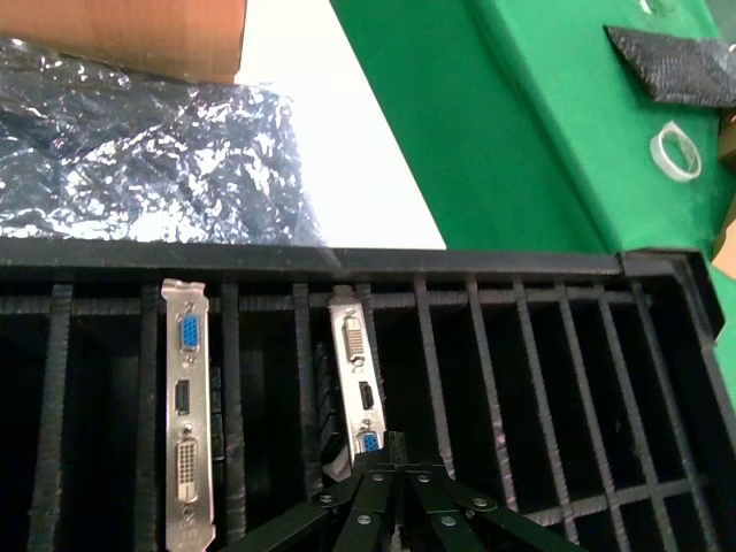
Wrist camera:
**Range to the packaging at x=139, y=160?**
30.6 centimeters.

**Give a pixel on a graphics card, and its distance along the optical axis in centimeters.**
x=353, y=374, 23.2 centimeters

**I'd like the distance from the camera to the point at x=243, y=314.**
23.8 centimeters.

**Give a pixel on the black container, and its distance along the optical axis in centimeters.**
x=346, y=260, 24.7 centimeters

